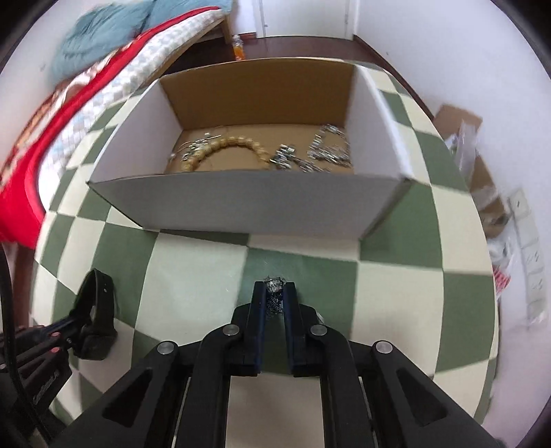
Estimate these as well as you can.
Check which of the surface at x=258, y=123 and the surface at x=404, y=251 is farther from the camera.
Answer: the surface at x=258, y=123
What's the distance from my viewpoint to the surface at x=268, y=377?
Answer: about 11.0 cm
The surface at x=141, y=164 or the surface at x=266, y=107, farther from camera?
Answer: the surface at x=266, y=107
